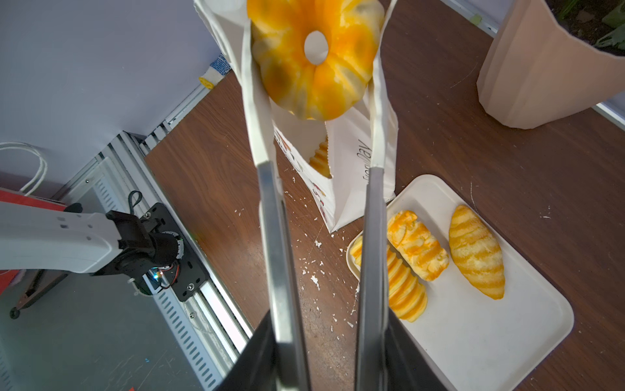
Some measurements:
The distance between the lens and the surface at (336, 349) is 37.7 centimetres.
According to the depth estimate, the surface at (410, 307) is 35.5 centimetres from the camera.
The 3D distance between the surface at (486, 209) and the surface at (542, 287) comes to 13.5 centimetres.
